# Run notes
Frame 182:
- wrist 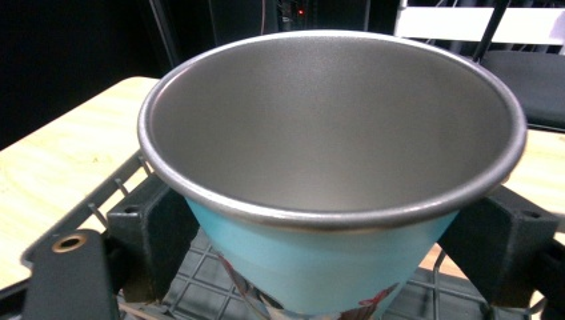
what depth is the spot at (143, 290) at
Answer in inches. 2.8in
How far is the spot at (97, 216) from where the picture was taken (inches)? 6.1in
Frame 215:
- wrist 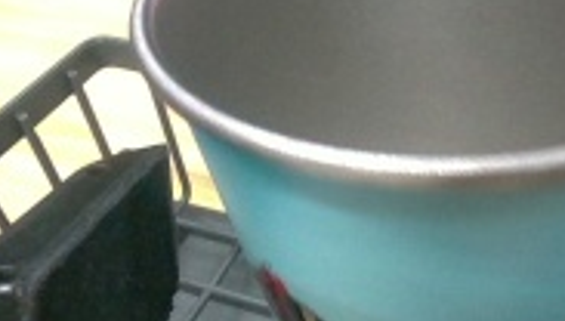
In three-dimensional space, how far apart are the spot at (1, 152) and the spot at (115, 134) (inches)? 6.5in
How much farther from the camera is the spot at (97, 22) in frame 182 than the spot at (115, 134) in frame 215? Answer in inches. 29.4in
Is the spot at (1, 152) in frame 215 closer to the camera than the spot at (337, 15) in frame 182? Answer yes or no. Yes
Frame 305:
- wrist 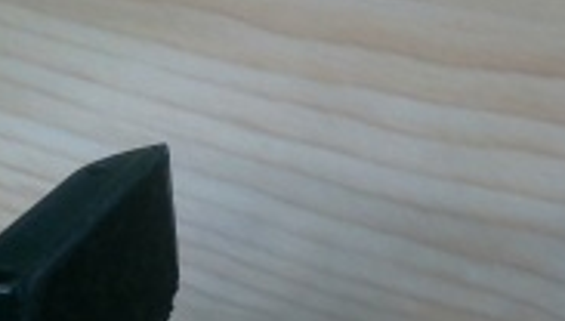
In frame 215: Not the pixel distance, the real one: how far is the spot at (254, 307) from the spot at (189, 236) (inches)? 2.0in
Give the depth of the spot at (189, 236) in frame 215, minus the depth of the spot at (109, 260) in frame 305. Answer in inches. 7.5in
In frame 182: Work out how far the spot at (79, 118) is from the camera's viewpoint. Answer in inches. 17.1in
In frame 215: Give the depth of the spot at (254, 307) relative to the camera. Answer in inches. 9.1in
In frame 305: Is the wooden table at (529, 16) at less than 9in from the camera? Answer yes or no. Yes
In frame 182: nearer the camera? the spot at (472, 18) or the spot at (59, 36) The spot at (59, 36)
